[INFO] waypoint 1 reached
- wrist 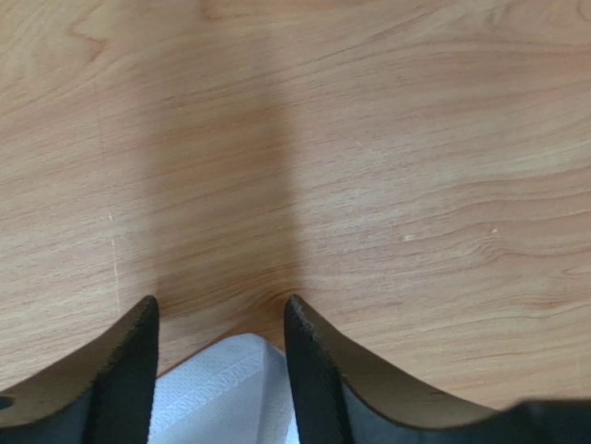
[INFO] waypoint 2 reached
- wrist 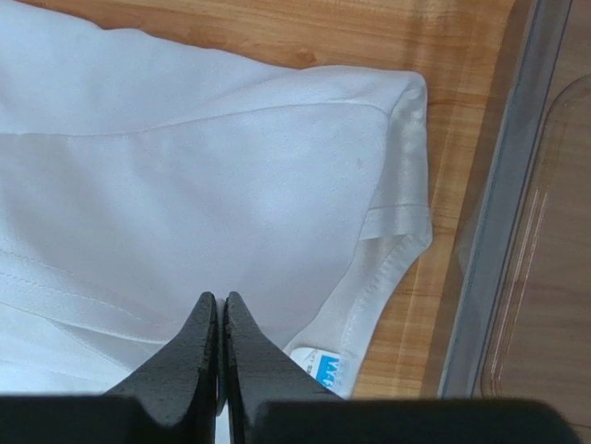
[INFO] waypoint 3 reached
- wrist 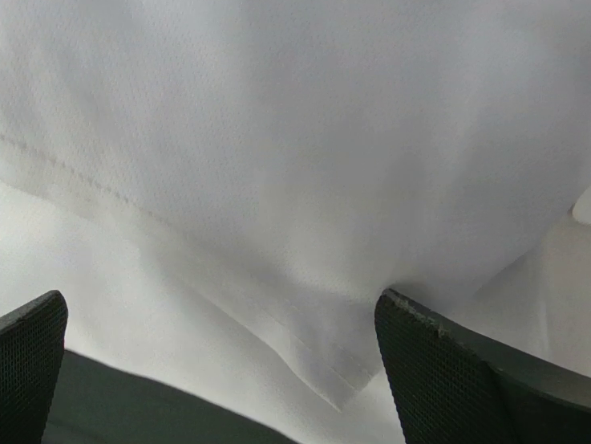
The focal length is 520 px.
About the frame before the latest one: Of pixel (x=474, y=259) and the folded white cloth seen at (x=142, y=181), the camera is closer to pixel (x=474, y=259).
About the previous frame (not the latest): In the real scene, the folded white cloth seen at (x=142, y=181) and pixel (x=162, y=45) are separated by 6.9 centimeters, point to point.
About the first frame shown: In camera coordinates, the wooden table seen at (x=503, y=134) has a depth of 14.5 centimeters.
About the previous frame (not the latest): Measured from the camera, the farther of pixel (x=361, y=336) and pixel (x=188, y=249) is pixel (x=361, y=336).
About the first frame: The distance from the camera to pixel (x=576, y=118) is 14.6 centimeters.
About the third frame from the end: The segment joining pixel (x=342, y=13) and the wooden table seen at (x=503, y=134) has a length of 5.3 centimeters.
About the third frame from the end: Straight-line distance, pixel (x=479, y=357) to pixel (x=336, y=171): 7.4 centimeters.
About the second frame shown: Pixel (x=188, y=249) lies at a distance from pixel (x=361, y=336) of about 10.5 centimeters.
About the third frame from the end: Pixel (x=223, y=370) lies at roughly 15.0 centimeters from the camera.
